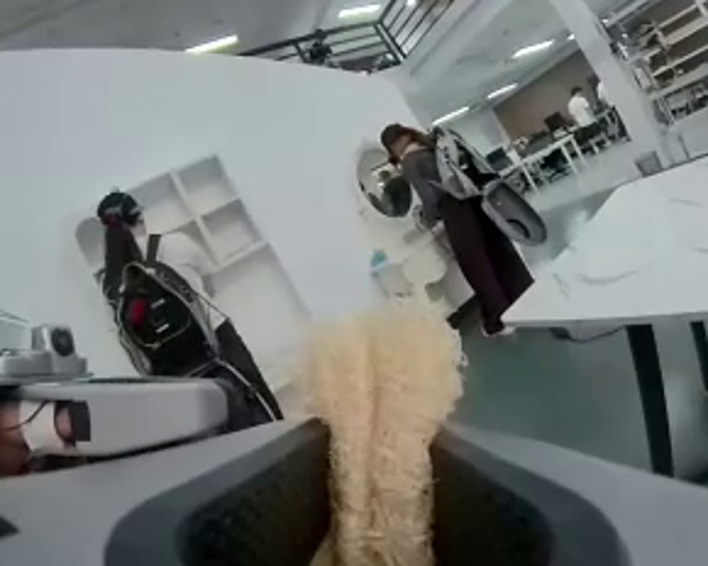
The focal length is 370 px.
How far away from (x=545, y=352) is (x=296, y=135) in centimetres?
218.0

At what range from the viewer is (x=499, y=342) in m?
2.352

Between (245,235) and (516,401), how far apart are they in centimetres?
178.2

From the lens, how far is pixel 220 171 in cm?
215.1

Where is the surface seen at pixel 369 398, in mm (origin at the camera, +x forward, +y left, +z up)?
(98, -4, -31)

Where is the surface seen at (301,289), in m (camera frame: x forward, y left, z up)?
(2.400, 0.342, -0.041)

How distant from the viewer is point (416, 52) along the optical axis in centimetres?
455.7

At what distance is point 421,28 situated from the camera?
15.493 ft

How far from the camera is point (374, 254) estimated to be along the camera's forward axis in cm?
271.3

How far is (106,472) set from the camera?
0.071 m

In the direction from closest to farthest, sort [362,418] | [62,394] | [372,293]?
[362,418]
[62,394]
[372,293]

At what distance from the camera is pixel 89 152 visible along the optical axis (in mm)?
1840

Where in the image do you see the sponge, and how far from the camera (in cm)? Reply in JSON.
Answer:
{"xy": [386, 386], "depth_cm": 9.8}

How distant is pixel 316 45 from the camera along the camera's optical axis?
469.9cm

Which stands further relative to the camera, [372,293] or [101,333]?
[372,293]

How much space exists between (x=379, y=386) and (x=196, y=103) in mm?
2627

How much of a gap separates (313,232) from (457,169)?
1.041 metres

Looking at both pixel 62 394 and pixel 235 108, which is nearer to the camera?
pixel 62 394
